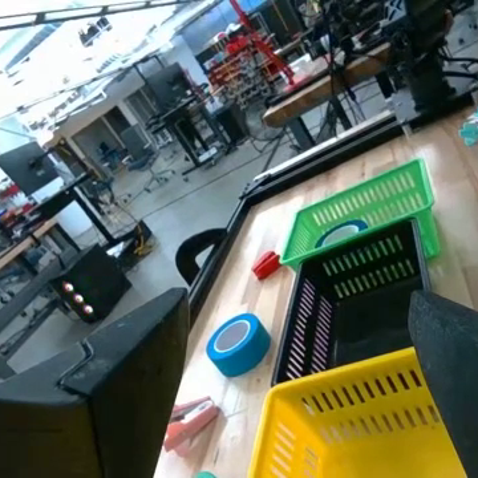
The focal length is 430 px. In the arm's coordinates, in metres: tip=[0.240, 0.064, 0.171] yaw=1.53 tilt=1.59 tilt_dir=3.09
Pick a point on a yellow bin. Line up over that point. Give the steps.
Yellow bin: pixel (353, 418)
Going straight down, the gripper lands: below the picture
Gap right in the picture ≈ -0.033 m
Gap up in the picture ≈ 0.123 m
Picture right, in the arm's axes = (cos(yaw), sin(yaw)) = (cos(1.53), sin(1.53)) = (0.041, 0.999)
Picture up, in the arm's axes = (-sin(yaw), cos(yaw)) = (-0.999, 0.041)
Move = gap right × picture right + gap up × picture up = -0.033 × (0.041, 0.999) + 0.123 × (-0.999, 0.041) = (-0.124, -0.028) m
Goal = tip + move = (0.240, 0.064) + (-0.124, -0.028) = (0.116, 0.036) m
Length of the move = √((-0.124)² + (-0.028)²) = 0.127 m
Lined up to begin with (within 0.02 m)? 0.127 ≥ 0.02, so no
